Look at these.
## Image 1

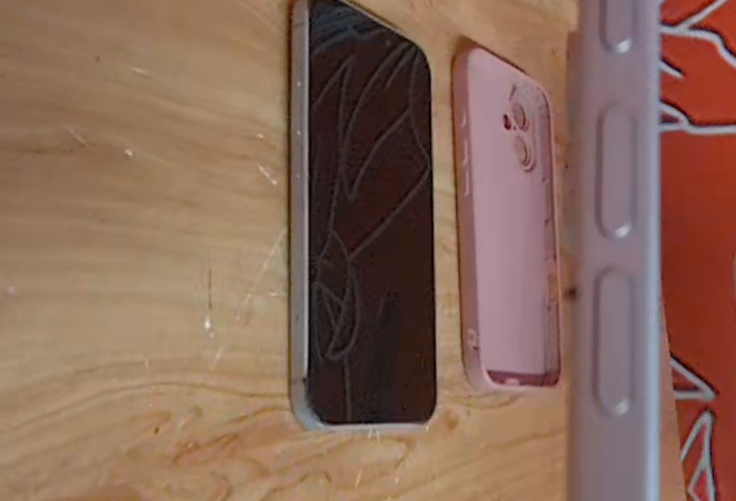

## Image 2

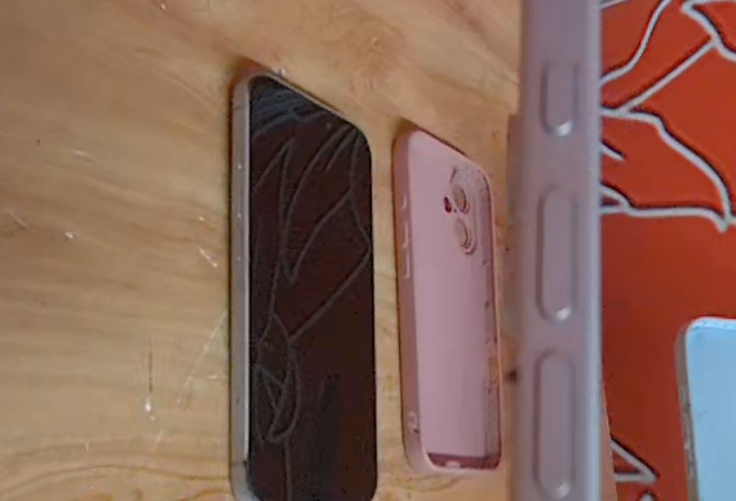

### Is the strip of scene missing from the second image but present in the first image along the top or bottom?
Bottom.

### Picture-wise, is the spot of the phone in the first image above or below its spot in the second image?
Above.

